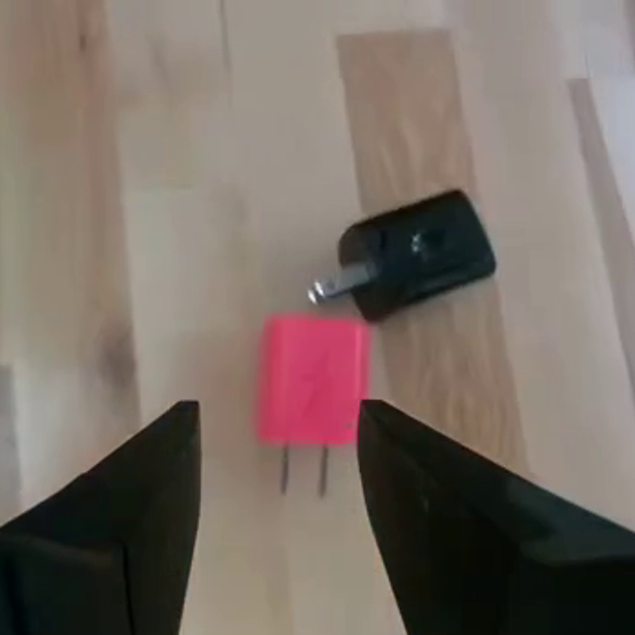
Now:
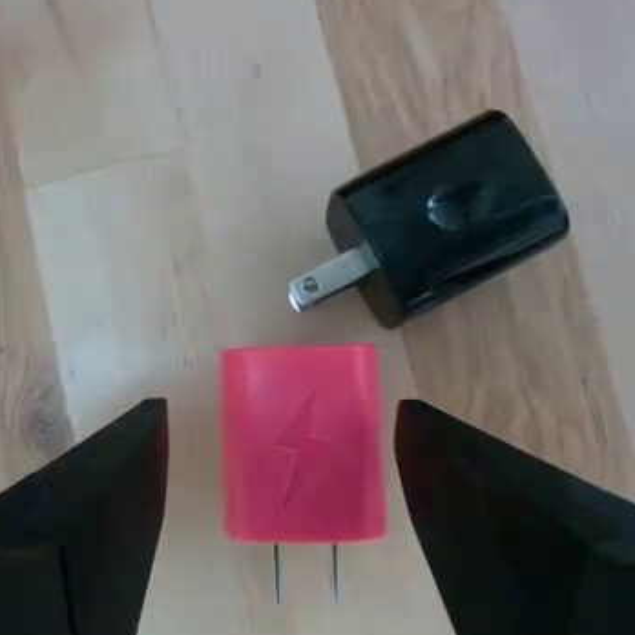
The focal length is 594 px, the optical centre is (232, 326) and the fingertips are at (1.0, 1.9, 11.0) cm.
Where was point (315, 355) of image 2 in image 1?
[330, 328]
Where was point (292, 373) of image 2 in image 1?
[313, 338]
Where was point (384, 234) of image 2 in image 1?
[381, 257]
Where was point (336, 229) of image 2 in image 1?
[345, 250]
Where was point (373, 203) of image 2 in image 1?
[376, 236]
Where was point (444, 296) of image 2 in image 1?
[409, 305]
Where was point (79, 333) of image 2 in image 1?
[152, 296]
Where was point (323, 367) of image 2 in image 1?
[335, 337]
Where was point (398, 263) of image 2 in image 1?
[389, 276]
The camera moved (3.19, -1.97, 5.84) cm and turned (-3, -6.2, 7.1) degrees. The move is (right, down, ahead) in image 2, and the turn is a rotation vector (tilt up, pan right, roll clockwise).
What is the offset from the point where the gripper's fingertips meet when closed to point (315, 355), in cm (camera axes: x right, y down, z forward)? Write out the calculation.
Same point in image 1: (330, 328)
Lens distortion: small
Corrected for the turn = (330, 328) rotated by (3, 6.2, -7.1) degrees = (395, 280)
Shift in x = 395 - 315 = 80 px
Pixels from centre = 395 - 232 = 163 px
Depth = (focal length × move right - pixels from centre × move ahead) / shift = (594 × 3.19 - 163 × 5.84) / 80 = (1894.86 - 951.92) / 80 = 942.94 / 80 = 11.8 cm
Right of the camera = (x - centre x) × depth / focal length = (315 - 232) × 11.8 / 594 = 1.6 cm
Down from the camera = (y - centre y) × depth / focal length = (355 - 326) × 11.8 / 594 = 0.6 cm
From the fingertips = (right, down, depth) - fingertips = (1.6, 0.6, 11.8) - (1.0, 1.9, 11.0) = (0.6, -1.3, 0.8) cm
Between the fingers? maybe
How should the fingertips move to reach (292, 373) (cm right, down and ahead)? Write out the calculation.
Same point in image 1: (313, 338)
Lens distortion: small
Corrected for the turn = (313, 338) rotated by (3, 6.2, -7.1) degrees = (379, 292)
Shift in x = 379 - 292 = 87 px
Pixels from centre = 379 - 232 = 147 px
Depth = (focal length × move right - pixels from centre × move ahead) / shift = (594 × 3.19 - 147 × 5.84) / 87 = (1894.86 - 858.48) / 87 = 1036.38 / 87 = 11.9 cm
Right of the camera = (x - centre x) × depth / focal length = (292 - 232) × 11.9 / 594 = 1.2 cm
Down from the camera = (y - centre y) × depth / focal length = (373 - 326) × 11.9 / 594 = 0.9 cm
From the fingertips = (right, down, depth) - fingertips = (1.2, 0.9, 11.9) - (1.0, 1.9, 11.0) = (0.2, -1.0, 0.9) cm
Between the fingers? maybe
